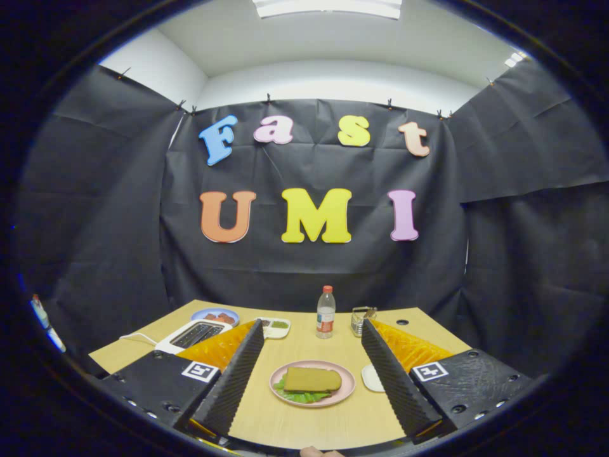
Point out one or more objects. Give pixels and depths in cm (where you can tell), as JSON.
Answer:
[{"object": "pale wooden table", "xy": [314, 425]}, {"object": "small white dish", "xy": [372, 379], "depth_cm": 35.8}, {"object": "metal holder", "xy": [359, 317]}, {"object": "pink plate", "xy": [283, 388]}, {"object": "clear bottle", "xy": [325, 312]}, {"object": "white toaster", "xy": [195, 335], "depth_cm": 35.1}]

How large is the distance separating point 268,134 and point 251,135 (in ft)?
0.34

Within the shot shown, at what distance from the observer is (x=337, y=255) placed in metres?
1.04

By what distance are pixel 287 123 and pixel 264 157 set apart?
0.29 metres

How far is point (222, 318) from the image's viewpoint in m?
0.69

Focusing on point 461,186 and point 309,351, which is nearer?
point 309,351

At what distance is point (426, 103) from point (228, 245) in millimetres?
1734

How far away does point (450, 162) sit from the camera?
0.95 meters

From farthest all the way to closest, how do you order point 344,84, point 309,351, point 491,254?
point 344,84
point 491,254
point 309,351

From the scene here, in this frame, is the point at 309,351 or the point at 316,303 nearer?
the point at 309,351

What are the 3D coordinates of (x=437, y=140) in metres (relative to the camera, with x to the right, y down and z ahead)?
(0.828, -0.656, 0.977)

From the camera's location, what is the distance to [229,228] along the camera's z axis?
3.453 feet

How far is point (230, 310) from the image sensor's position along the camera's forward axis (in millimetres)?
771

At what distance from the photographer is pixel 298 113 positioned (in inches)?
42.45

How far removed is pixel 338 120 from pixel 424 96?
797 mm

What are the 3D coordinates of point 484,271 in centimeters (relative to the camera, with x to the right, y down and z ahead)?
(93.9, 25.9, 73.3)

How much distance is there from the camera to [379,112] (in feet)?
3.45

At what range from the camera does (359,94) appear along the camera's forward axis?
3.476 feet
